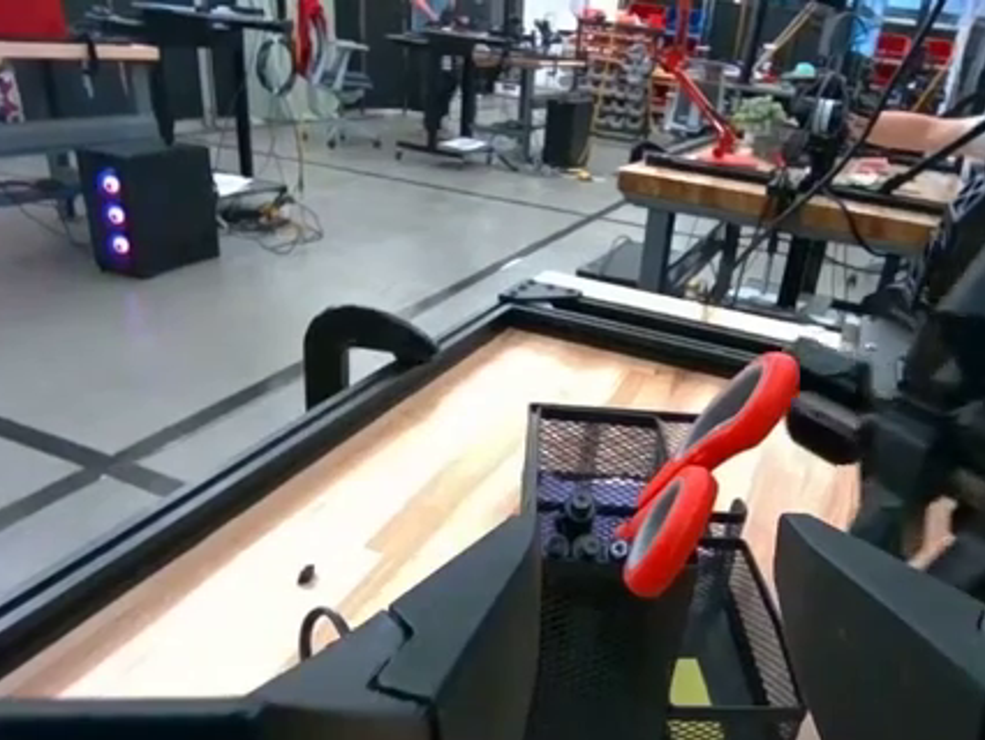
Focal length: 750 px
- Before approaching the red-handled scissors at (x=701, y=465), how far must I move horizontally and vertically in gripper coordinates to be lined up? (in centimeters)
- right by 1.8 cm, down by 2.9 cm
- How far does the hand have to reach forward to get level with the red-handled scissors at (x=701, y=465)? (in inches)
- 3.9 in
